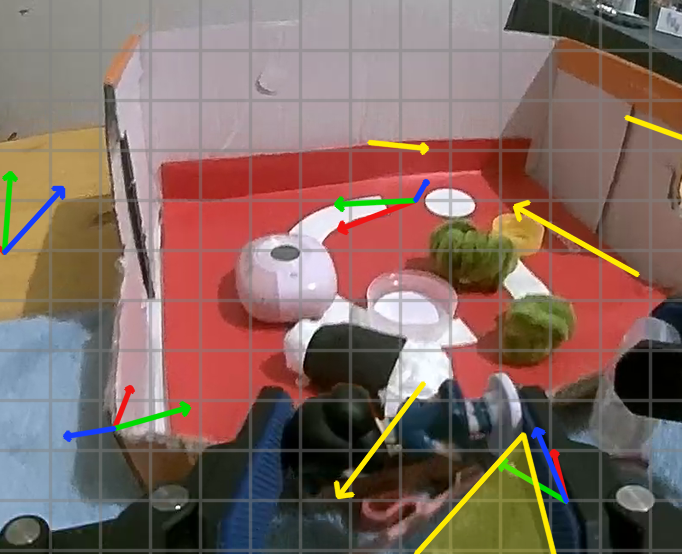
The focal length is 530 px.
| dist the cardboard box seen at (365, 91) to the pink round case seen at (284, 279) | 14.9 centimeters. |
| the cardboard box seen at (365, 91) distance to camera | 31.1 centimeters. |
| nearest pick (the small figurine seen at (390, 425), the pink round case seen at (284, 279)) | The small figurine. |
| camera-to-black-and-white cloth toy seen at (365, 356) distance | 19.0 centimeters. |
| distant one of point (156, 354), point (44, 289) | Point (44, 289). |
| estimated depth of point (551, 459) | 8.7 centimeters. |
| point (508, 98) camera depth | 33.3 centimeters. |
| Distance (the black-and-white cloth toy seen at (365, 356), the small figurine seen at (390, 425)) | 7.7 centimeters. |
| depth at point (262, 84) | 29.1 centimeters. |
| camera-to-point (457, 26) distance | 29.9 centimeters. |
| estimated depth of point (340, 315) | 24.1 centimeters. |
